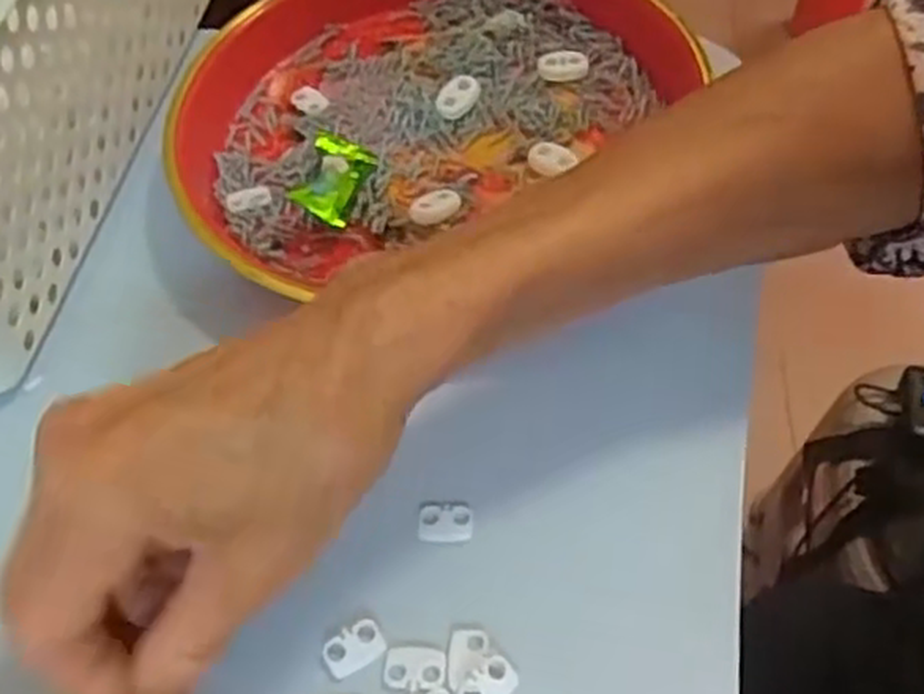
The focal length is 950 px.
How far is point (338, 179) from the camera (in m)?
0.380
